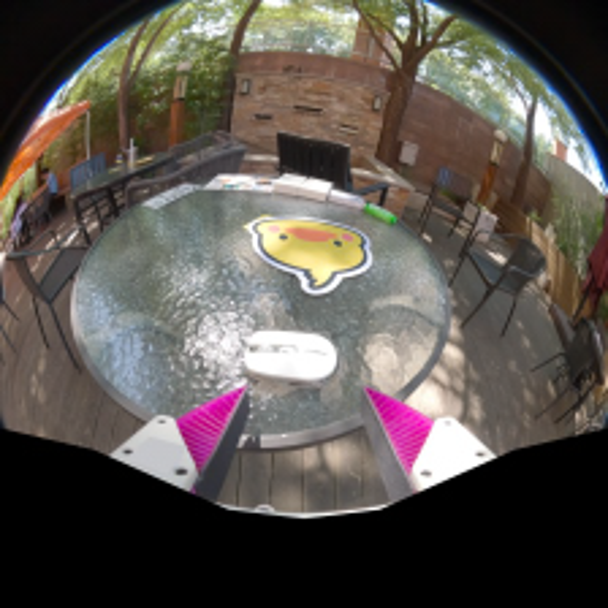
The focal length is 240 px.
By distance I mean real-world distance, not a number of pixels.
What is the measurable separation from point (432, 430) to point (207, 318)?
263mm

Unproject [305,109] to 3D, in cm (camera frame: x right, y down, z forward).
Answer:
(1.6, -322.3, 296.1)

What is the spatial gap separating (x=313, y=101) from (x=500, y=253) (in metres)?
3.992

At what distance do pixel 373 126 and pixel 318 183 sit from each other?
3.831 metres

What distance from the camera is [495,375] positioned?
1.131 metres

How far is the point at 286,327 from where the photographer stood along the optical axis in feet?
0.942

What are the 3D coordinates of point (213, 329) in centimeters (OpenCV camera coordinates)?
(-10.8, 3.1, 26.6)

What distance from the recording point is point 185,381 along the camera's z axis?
0.213 metres

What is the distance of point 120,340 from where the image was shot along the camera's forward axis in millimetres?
226

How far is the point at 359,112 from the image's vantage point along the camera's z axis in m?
2.944

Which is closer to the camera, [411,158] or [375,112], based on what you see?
[375,112]

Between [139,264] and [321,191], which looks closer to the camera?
[139,264]

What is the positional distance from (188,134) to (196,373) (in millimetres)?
3967

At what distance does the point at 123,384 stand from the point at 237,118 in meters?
4.420

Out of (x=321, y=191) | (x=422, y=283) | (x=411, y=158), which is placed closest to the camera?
(x=422, y=283)

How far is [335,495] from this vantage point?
26.30 inches

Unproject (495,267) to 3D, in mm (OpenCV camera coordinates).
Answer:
(1460, -274, 1351)

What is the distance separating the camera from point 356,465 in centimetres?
76.6

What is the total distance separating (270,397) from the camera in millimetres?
219

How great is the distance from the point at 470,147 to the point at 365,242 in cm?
529.0

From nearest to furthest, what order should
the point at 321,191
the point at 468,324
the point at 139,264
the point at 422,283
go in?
1. the point at 139,264
2. the point at 422,283
3. the point at 321,191
4. the point at 468,324

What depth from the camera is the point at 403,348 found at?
28.8 centimetres

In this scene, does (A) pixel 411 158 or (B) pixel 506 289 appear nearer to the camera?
(B) pixel 506 289
